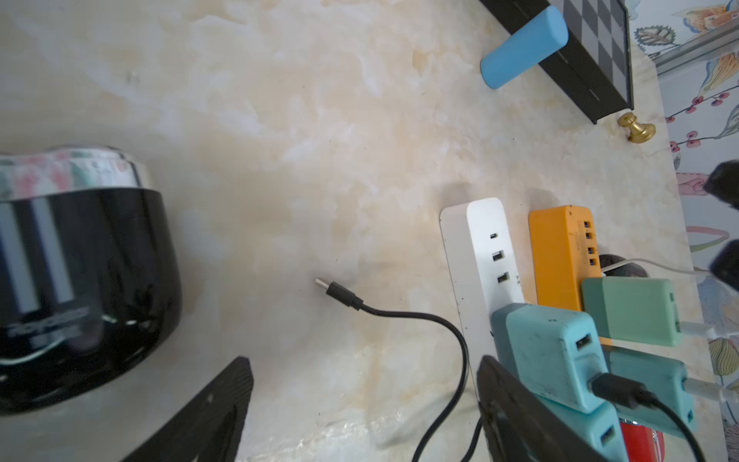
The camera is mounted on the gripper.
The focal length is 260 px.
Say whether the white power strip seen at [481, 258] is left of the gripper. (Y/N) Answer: N
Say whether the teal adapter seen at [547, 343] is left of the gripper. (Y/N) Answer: N
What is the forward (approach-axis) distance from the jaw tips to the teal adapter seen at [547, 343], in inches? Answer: 1.1in
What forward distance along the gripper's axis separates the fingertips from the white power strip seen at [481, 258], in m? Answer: 0.075m
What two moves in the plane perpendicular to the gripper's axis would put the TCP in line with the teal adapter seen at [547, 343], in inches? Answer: 3.6in right; 0.8in down
